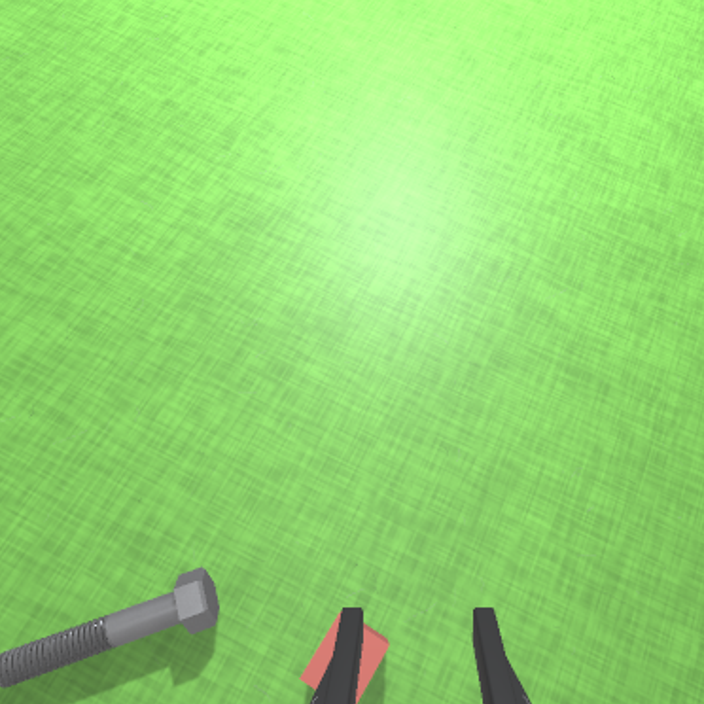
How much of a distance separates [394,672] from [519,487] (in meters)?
0.117

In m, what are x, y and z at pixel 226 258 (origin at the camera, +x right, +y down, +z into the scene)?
(-0.079, -0.060, 0.369)

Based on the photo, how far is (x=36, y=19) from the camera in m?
0.463

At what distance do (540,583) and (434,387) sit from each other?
12.6 centimetres

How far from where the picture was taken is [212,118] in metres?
0.419

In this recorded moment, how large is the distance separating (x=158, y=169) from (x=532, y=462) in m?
0.317

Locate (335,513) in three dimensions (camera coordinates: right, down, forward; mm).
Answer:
(-8, 89, 299)

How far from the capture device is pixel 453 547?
288 millimetres

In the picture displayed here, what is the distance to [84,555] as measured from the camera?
296 millimetres

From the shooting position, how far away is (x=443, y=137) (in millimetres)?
409

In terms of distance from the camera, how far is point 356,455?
1.023 ft

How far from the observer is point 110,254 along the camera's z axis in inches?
14.67

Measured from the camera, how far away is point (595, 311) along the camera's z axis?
0.345 meters

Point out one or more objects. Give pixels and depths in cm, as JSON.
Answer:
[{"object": "bolt", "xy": [114, 631], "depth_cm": 26.2}]
